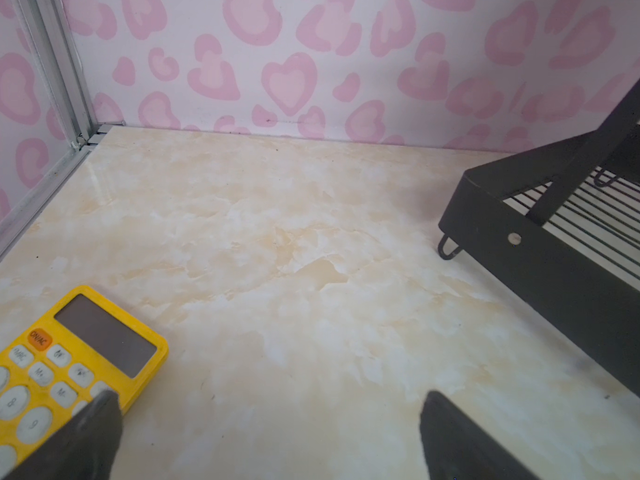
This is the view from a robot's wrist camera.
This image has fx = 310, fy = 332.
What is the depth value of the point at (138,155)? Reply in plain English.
Relative to the camera, the point at (138,155) sits at a depth of 34.0 cm.
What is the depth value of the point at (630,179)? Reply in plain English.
Relative to the camera, the point at (630,179) sits at a depth of 42.3 cm.
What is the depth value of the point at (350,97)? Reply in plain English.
Relative to the camera, the point at (350,97) sits at a depth of 43.6 cm.
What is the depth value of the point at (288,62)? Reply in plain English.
Relative to the camera, the point at (288,62) sits at a depth of 39.6 cm.
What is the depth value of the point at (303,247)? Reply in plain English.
Relative to the camera, the point at (303,247) sits at a depth of 28.5 cm.
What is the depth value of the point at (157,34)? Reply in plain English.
Relative to the camera, the point at (157,34) sits at a depth of 35.4 cm.
